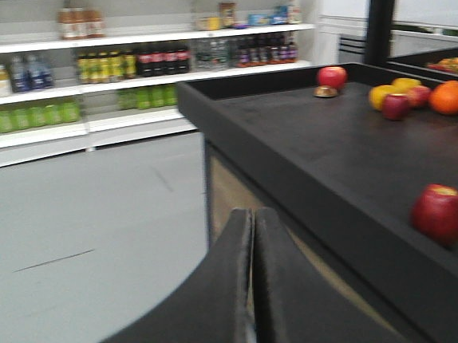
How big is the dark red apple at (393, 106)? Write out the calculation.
Physical span: about 7.5 cm
Edges: (381, 106), (410, 106)
Span in pixels = 410 - 381 = 29 px
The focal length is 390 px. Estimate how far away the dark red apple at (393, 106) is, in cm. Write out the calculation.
Distance from the camera = focal length * physical span / span in pixels = 390 * 7.5 / 29 = 100.9 cm
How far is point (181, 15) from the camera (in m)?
3.08
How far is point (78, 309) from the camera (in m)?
1.37
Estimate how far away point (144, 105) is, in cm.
303.2
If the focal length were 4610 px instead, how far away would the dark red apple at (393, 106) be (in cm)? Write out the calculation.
Distance from the camera = focal length * physical span / span in pixels = 4610 * 7.5 / 29 = 1192.2 cm
